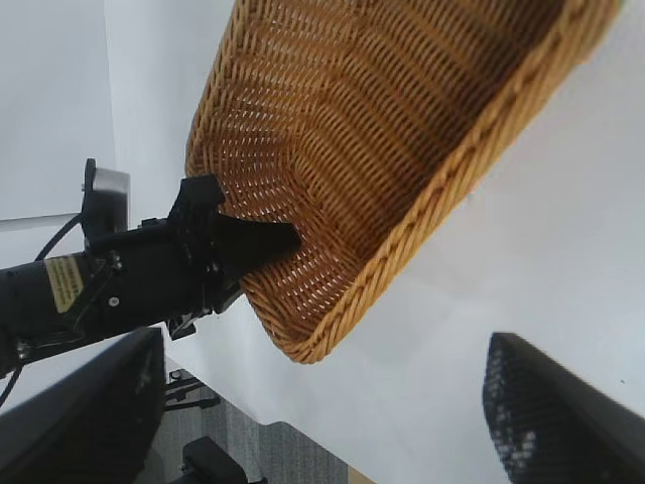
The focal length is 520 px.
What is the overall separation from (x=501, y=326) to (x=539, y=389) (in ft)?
0.707

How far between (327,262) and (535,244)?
138mm

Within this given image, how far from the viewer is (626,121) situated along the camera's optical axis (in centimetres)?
24.1

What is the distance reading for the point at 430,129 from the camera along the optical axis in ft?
1.016

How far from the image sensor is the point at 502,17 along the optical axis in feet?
0.882

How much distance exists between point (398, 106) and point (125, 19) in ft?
1.595

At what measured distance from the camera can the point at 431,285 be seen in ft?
1.099

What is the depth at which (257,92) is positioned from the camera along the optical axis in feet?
1.144

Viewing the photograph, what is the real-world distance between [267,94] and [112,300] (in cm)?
16.8

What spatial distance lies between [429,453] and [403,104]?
23.2cm

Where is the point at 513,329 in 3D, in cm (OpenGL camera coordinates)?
(10.6, -5.6, -29.5)

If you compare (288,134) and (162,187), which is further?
(162,187)

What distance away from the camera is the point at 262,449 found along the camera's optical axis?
1.851 meters

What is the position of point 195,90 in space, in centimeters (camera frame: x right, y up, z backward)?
(-13.6, 14.7, -54.2)

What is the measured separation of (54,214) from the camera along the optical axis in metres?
0.737

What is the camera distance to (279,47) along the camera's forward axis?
0.332m

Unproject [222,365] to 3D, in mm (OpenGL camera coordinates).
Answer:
(-112, -146, -563)

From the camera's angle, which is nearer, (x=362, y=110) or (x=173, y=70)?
(x=362, y=110)

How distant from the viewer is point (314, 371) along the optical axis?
44.0 cm

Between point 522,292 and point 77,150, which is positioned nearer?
point 522,292

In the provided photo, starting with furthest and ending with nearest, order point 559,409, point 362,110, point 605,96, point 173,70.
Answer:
point 173,70 → point 362,110 → point 605,96 → point 559,409

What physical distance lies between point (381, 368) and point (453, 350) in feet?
0.226

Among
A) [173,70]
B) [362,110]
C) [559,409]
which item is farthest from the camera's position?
[173,70]
